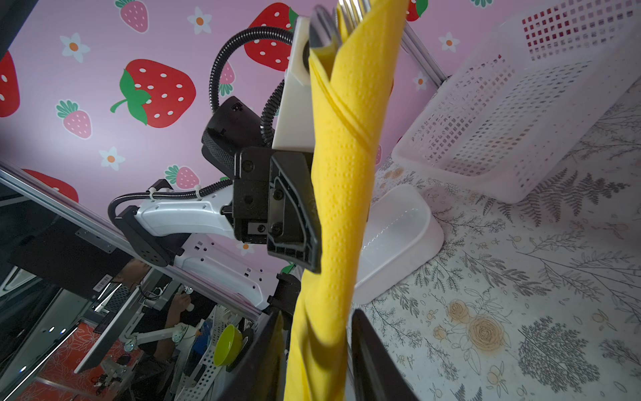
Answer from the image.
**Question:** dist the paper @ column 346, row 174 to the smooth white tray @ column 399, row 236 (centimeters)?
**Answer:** 46 cm.

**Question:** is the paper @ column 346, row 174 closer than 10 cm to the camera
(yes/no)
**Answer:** Yes.

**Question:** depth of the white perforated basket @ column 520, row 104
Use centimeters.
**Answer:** 43 cm.

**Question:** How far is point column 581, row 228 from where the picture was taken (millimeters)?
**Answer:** 263 mm.

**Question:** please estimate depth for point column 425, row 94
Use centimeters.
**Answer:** 81 cm.

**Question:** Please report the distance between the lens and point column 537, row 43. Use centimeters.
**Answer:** 43 cm.

